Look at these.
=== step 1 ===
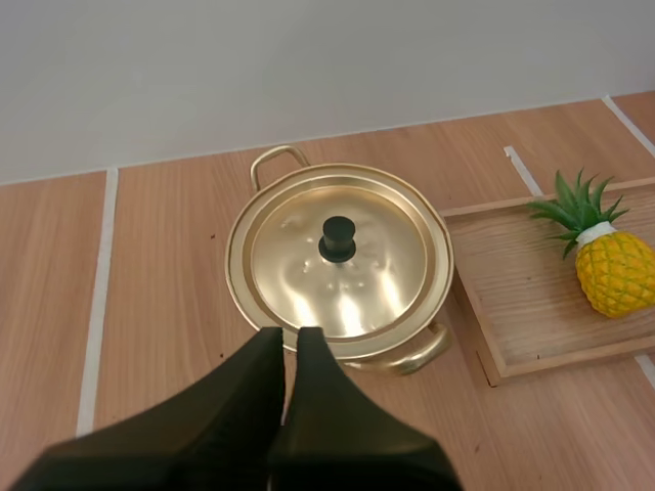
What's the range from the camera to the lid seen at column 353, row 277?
28.6 cm
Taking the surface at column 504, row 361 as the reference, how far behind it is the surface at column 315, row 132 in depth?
14.7 cm
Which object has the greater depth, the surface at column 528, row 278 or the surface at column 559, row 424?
the surface at column 528, row 278
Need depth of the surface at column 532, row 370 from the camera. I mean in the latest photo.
29.9 cm
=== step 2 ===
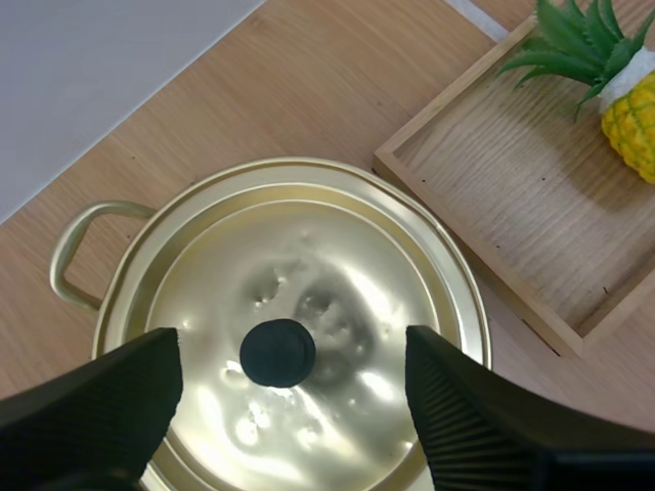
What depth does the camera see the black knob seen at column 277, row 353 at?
14.4 cm
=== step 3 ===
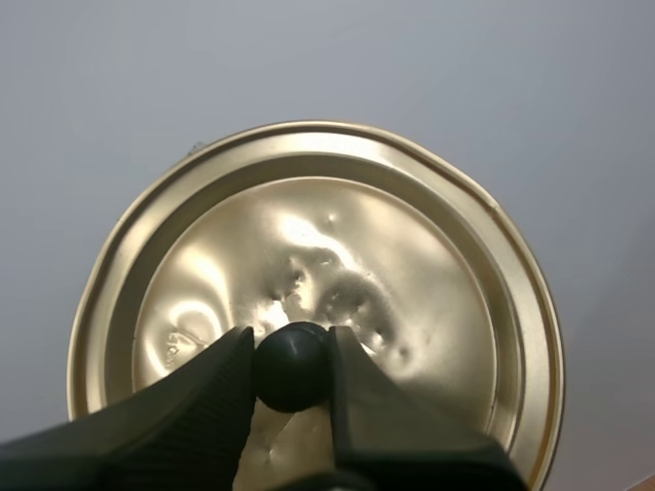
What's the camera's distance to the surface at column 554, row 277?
39.4 cm
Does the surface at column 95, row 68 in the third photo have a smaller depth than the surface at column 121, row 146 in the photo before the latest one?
no
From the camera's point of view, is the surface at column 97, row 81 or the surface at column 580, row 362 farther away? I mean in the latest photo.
the surface at column 580, row 362
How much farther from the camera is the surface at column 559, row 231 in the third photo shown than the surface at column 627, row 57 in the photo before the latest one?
19.0 cm
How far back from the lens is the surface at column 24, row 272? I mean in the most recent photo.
38.3 cm
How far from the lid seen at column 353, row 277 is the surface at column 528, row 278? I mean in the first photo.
17.9 cm
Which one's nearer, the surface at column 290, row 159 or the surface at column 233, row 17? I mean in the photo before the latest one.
the surface at column 290, row 159
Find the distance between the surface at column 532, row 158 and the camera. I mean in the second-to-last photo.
24.4 cm
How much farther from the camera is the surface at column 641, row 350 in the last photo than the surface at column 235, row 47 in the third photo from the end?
7.5 cm
